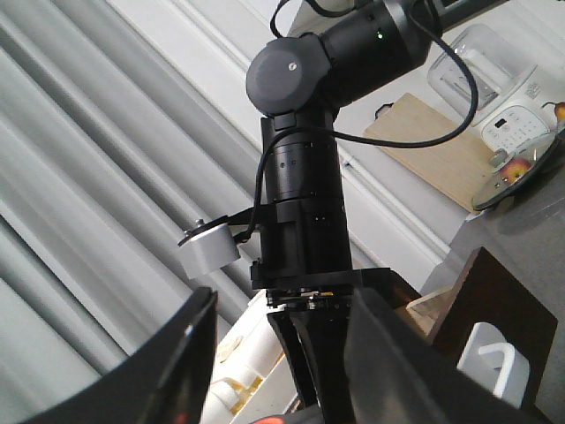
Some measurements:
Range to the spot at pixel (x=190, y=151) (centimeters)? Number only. 106.5
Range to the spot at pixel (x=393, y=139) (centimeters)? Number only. 127.8
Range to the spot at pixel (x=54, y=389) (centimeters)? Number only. 74.7
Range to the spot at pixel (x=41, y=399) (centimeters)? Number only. 74.2
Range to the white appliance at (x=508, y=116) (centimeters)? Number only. 108.2
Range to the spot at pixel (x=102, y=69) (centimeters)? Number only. 108.4
